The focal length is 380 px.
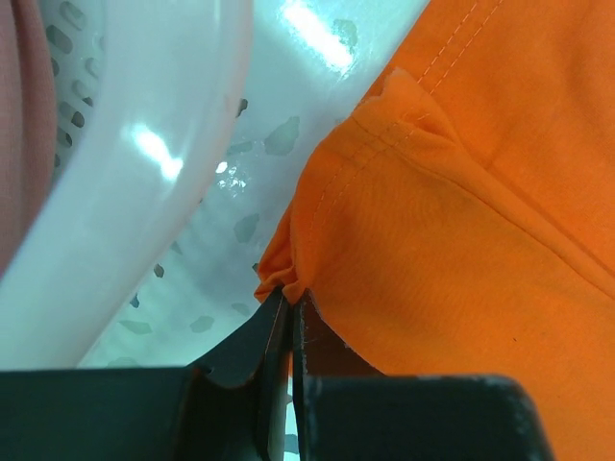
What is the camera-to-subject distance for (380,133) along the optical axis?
0.428ft

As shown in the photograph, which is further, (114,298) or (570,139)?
(114,298)

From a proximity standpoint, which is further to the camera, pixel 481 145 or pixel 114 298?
pixel 114 298

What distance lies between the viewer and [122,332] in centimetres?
16.7

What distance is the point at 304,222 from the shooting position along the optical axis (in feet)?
0.461

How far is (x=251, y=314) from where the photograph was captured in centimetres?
16.0

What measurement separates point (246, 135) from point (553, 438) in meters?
0.182

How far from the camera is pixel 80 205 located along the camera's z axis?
14.1 cm

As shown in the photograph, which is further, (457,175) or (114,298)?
(114,298)

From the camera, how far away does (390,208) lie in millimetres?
138

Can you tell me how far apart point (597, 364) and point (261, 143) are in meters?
0.161

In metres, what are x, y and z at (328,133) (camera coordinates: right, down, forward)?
(0.005, -0.036, 0.137)

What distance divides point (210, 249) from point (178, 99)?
0.058 meters

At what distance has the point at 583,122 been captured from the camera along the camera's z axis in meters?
0.126

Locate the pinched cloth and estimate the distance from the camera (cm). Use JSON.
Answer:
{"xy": [288, 274], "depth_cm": 14.3}

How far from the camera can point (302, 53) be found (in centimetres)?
12.9

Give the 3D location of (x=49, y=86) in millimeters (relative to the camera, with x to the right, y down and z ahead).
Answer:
(-92, -51, 129)
